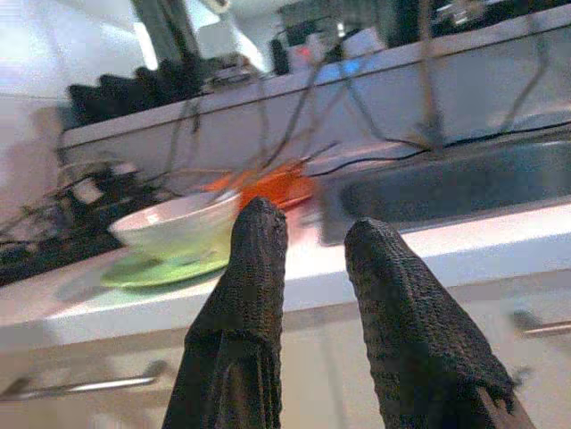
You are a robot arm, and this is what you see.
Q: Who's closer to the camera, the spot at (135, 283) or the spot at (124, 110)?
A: spot at (135, 283)
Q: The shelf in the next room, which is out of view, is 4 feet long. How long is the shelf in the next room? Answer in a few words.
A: 4 feet long
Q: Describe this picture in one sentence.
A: Two dark, textured gripper fingers point towards a white kitchen counter holding a white bowl, a green dish, something orange and a sink, with cables running behind them.
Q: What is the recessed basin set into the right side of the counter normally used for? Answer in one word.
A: Washing
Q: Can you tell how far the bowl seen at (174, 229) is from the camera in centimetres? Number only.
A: 37.2
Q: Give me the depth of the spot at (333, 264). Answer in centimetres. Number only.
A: 34.7
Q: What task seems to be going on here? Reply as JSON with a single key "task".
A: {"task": "unclear; the empty gripper is facing a kitchen counter with dishes on it, possibly about to handle them"}
